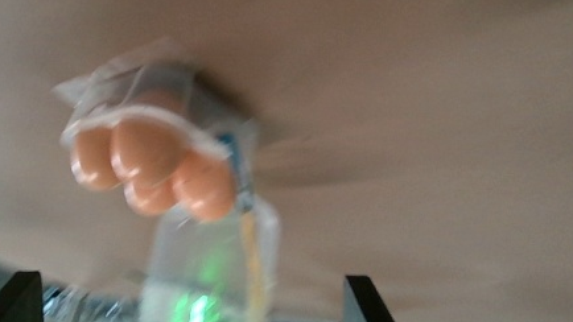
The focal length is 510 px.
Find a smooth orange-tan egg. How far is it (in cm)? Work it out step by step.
Position in the image: (203, 180)
Endpoints: (172, 178), (234, 196)
Apparent span = √((234 − 172)² + (196 − 178)²) = 65 px
Real span ≈ 3.9 cm
Distance = focal length × real span ÷ apparent span = 510 × 3.9 ÷ 65 = 30.6 cm
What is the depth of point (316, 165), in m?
0.363
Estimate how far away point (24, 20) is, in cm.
29.4
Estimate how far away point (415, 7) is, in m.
0.214
